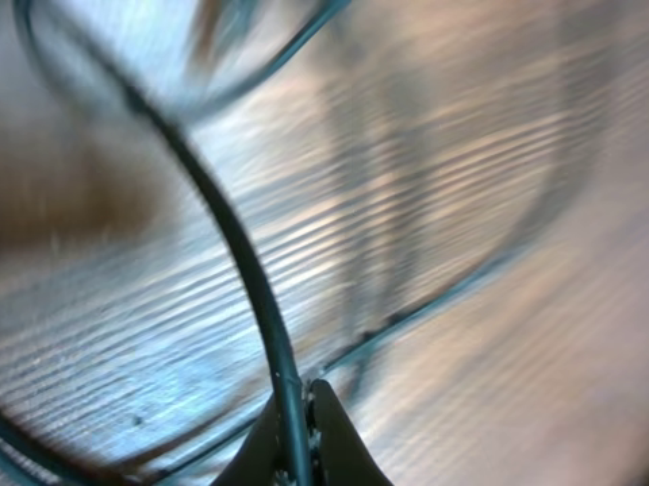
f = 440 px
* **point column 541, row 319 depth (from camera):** 209 millimetres
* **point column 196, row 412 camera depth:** 138 millimetres
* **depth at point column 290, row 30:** 123 millimetres
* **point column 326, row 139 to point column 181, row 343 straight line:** 76 millimetres
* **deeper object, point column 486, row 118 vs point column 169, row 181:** Point column 486, row 118
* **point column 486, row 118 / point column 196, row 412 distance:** 144 millimetres
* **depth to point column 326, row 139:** 136 millimetres
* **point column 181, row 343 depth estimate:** 130 millimetres
